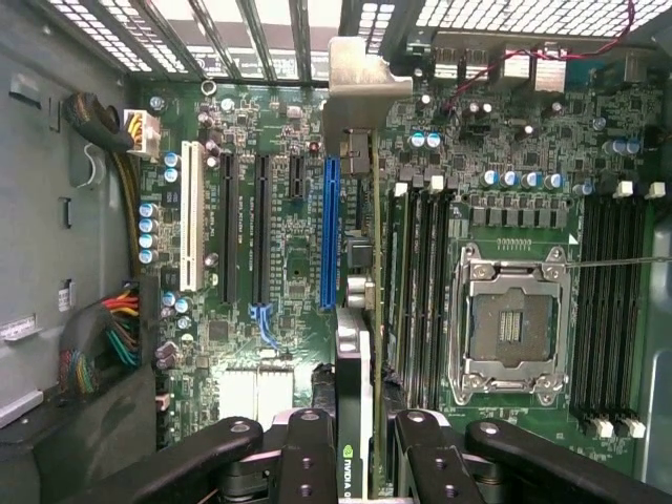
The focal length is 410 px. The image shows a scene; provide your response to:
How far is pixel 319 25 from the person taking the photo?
0.584 ft

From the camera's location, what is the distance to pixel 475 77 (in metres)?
0.22

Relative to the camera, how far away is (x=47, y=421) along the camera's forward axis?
15.7 centimetres

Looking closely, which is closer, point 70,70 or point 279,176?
point 70,70

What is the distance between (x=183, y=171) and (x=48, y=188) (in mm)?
72

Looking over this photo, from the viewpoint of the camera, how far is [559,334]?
0.26 metres

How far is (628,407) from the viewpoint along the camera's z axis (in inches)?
10.37

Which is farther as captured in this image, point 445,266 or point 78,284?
point 445,266

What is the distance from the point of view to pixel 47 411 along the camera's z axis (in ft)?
0.54

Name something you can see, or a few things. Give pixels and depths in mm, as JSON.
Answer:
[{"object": "green board", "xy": [303, 263], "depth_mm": 254}, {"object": "gpu", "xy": [354, 368], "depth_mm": 134}, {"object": "socket", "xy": [511, 326], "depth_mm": 260}]

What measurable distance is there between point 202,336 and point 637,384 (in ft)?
0.92

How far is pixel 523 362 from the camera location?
0.846 ft

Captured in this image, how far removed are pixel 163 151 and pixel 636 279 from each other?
304 millimetres

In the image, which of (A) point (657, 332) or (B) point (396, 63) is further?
(A) point (657, 332)

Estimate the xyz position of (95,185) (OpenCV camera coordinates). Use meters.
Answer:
(-0.124, -0.037, 0.212)

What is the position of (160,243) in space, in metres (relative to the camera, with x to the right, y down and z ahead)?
(-0.105, -0.008, 0.248)

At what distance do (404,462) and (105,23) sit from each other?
20.3 cm

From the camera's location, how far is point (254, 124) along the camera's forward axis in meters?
0.25
